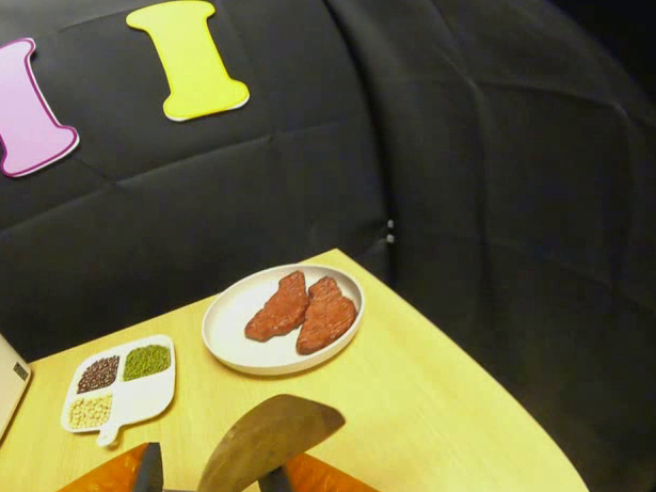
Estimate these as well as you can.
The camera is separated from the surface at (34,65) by 14.2 inches.
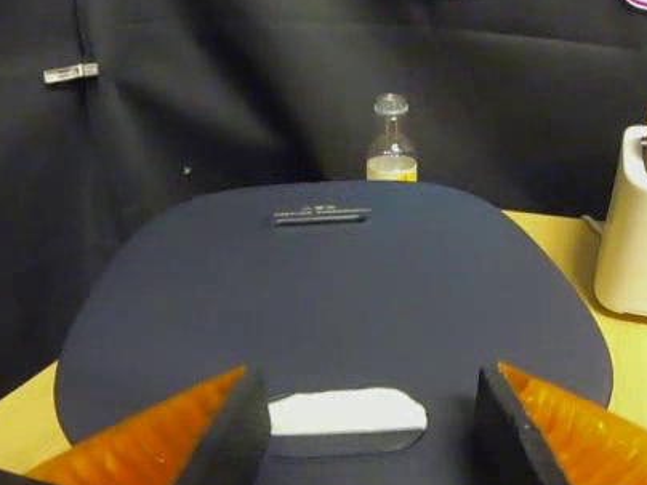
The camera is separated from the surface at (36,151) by 30.6 inches.
